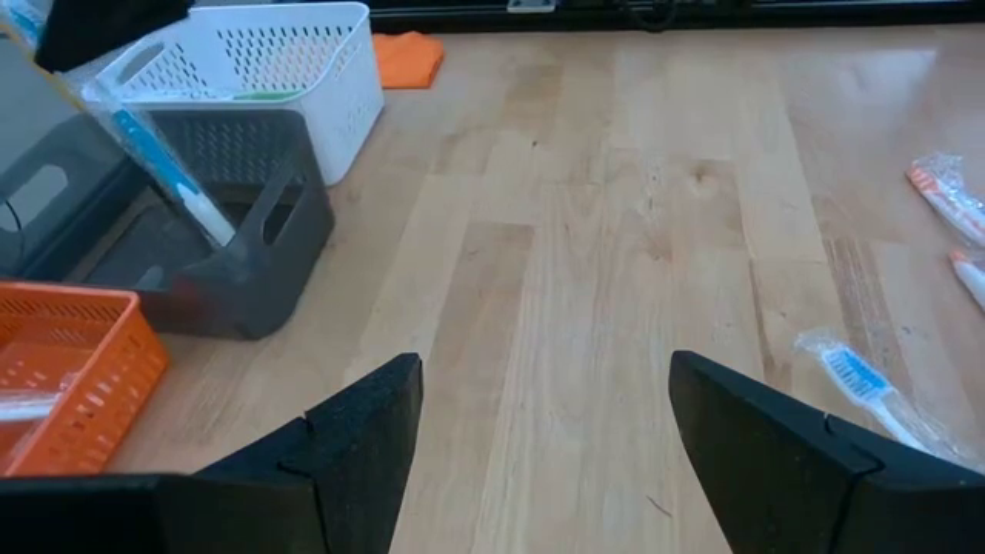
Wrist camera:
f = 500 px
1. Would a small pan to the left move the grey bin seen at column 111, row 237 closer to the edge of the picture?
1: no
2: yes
1: no
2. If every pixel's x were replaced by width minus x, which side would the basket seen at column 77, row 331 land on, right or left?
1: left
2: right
2: right
